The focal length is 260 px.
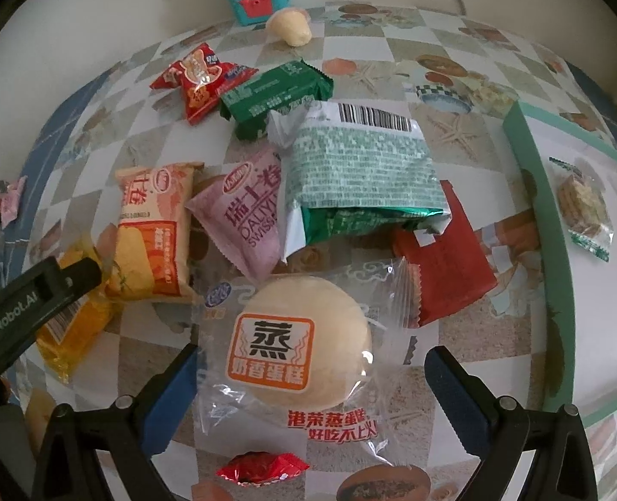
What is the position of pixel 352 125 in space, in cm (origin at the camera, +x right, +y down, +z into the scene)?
(1.7, -4.9, 9.4)

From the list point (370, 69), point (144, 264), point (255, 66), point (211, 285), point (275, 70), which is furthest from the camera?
point (255, 66)

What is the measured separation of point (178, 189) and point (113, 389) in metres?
0.146

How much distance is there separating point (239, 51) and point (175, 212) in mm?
228

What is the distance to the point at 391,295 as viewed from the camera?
10.7 centimetres

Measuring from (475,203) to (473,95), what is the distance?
0.394ft

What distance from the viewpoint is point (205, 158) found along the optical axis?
0.174 metres

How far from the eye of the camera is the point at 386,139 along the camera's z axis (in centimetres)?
9.5

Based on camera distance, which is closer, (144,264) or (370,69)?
(144,264)

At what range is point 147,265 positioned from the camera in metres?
0.115

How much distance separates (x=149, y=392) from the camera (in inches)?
2.55

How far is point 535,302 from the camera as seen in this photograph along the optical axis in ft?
0.375

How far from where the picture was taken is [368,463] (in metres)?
0.101

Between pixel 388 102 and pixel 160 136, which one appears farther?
pixel 160 136

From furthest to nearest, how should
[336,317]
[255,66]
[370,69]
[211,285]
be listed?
1. [255,66]
2. [370,69]
3. [211,285]
4. [336,317]

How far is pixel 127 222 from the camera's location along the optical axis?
118 mm

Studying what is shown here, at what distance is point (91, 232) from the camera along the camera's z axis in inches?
6.80

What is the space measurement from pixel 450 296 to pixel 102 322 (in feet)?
0.675

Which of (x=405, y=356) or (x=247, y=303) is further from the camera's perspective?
(x=405, y=356)

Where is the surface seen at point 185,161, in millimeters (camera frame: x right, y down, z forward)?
(-93, -69, 177)

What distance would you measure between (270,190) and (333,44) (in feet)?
0.695

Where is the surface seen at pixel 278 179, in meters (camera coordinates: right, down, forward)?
(-0.014, -0.033, 0.117)

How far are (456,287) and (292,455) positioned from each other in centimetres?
10.8
